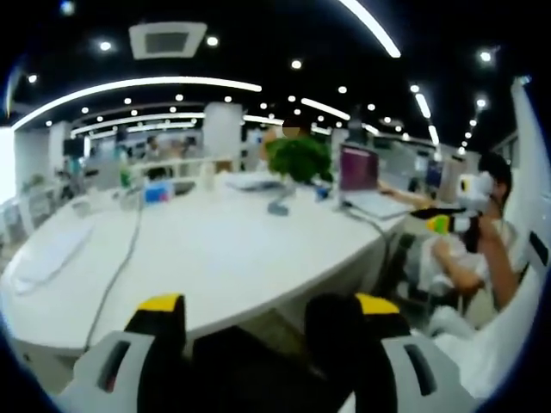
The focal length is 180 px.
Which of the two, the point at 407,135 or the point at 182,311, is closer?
the point at 182,311

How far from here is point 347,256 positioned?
0.36m

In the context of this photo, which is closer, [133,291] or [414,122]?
[133,291]

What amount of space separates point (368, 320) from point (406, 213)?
2.681 ft

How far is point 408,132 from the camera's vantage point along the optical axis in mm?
4244

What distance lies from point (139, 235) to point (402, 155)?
21.159ft

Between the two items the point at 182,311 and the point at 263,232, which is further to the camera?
the point at 263,232

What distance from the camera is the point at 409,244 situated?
792 millimetres

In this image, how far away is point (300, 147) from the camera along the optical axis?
760 mm

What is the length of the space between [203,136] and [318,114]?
12.337ft

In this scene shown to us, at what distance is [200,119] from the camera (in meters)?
4.99

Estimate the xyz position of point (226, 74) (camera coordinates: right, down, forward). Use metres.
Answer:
(-1.129, -3.318, 3.359)

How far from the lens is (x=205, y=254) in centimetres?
34.5

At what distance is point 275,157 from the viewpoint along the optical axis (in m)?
0.77

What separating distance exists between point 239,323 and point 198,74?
4.58m

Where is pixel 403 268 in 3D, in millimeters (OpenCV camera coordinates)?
(654, 281, 732)

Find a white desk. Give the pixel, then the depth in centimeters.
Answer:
[224,258], 33.7 centimeters

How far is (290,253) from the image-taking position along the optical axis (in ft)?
1.21
